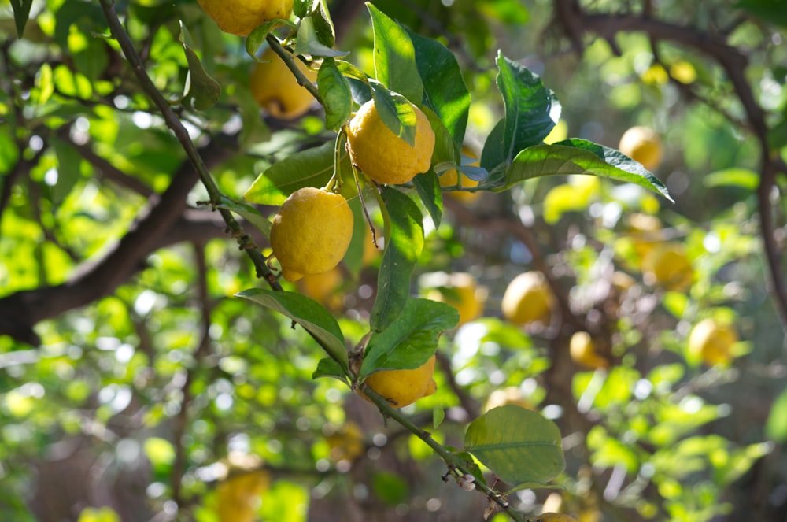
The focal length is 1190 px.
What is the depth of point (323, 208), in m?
0.907
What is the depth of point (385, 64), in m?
0.948
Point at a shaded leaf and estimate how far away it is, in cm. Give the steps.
Pixel: (516, 445)
Edge pixels: (468, 427), (564, 462)
Apparent span = sqrt((564 - 468)^2 + (462 - 427)^2) = 102 px
Real span ≈ 8.6 cm
Depth = focal length * real span / apparent span = 1190 * 8.6 / 102 = 100.3 cm
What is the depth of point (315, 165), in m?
1.017
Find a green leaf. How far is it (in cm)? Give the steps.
Pixel: (579, 164)
Edge pixels: (515, 158), (663, 183)
Apparent span = sqrt((663 - 515)^2 + (183 - 158)^2) = 150 px
Real span ≈ 11.5 cm
Depth = focal length * real span / apparent span = 1190 * 11.5 / 150 = 91.2 cm
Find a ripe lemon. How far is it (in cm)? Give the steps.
Pixel: (311, 232)
Edge pixels: (286, 279), (332, 192)
Apparent span = sqrt((332 - 286)^2 + (279 - 192)^2) = 98 px
Real span ≈ 7.6 cm
Depth = focal length * real span / apparent span = 1190 * 7.6 / 98 = 92.3 cm
